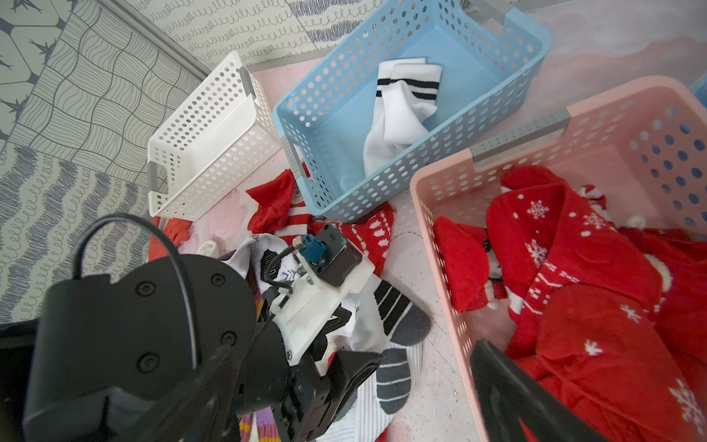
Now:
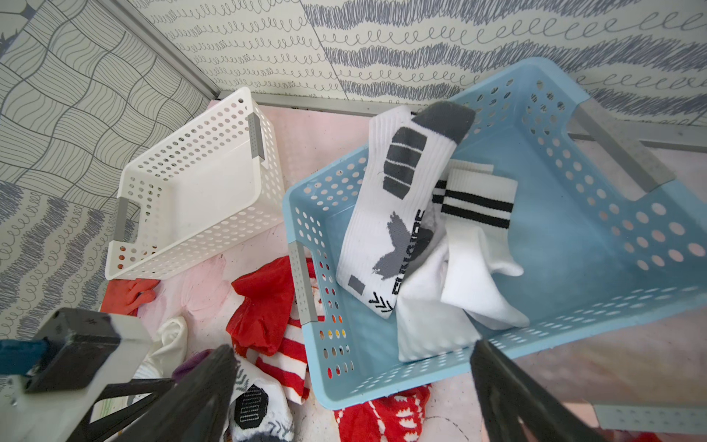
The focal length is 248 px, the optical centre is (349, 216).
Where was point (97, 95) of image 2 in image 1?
[119, 87]
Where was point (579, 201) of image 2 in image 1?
[482, 61]
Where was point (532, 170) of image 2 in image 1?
[452, 53]
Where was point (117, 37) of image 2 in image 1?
[126, 37]
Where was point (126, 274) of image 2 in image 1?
[164, 210]
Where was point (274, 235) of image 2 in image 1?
[274, 162]
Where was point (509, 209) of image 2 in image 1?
[436, 86]
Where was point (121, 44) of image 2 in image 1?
[130, 43]
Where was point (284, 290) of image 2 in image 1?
[285, 189]
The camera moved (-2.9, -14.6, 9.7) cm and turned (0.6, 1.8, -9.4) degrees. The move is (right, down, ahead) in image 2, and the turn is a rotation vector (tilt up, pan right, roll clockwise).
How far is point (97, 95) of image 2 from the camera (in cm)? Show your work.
Match in image 1: (119, 87)
Lens distortion: small, but non-square pixels can throw off triangulation
Depth ≈ 45.6 cm
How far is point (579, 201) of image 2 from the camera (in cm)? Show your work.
Match in image 1: (482, 61)
Lens distortion: small, but non-square pixels can throw off triangulation
Depth ≈ 24.2 cm
